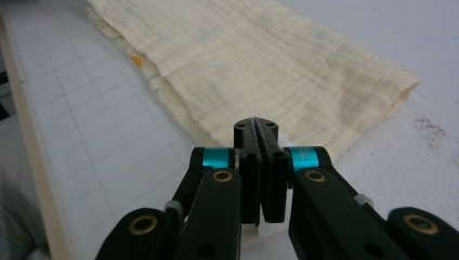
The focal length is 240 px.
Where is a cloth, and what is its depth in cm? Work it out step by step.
Position in the image: (238, 61)
Opposite edges: (134, 63), (411, 89)
Apparent span = sqrt((411 - 134)^2 + (89 - 63)^2) = 278 px
True span ≈ 21.5 cm
Distance = focal length * true span / apparent span = 240 * 21.5 / 278 = 18.6 cm
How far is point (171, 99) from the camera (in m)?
0.17
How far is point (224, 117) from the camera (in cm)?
16.2
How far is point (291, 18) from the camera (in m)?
0.23
